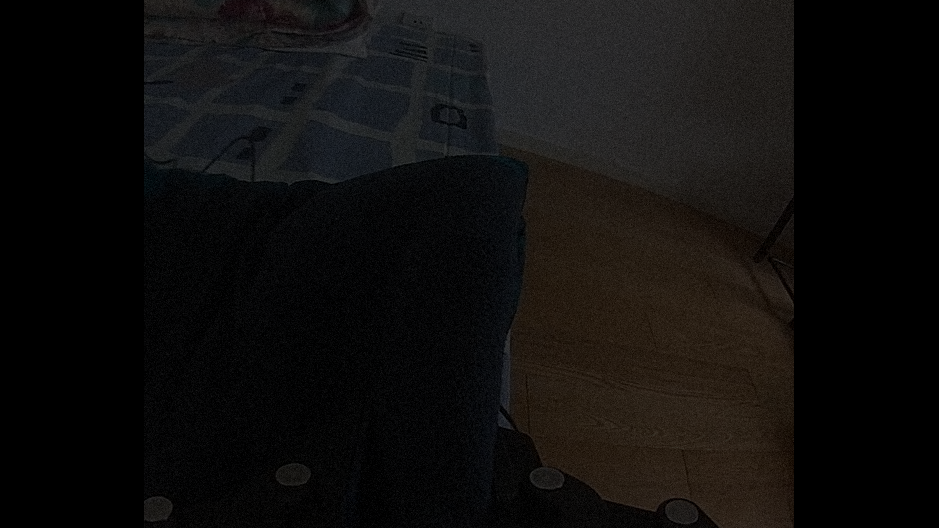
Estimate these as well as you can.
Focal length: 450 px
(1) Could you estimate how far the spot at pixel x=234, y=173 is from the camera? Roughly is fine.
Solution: 44 centimetres
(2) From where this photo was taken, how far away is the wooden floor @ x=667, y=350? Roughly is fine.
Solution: 99 centimetres
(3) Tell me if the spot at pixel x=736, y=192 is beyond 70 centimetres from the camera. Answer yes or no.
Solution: yes
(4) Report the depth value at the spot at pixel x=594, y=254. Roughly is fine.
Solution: 117 centimetres
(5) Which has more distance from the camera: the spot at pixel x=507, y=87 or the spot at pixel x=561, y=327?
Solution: the spot at pixel x=507, y=87
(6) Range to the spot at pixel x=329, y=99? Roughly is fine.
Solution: 63 centimetres
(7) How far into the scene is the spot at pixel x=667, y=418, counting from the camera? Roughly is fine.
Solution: 84 centimetres
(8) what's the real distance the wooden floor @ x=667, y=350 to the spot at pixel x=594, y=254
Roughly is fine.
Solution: 32 centimetres
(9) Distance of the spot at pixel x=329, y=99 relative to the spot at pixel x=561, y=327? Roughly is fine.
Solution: 62 centimetres
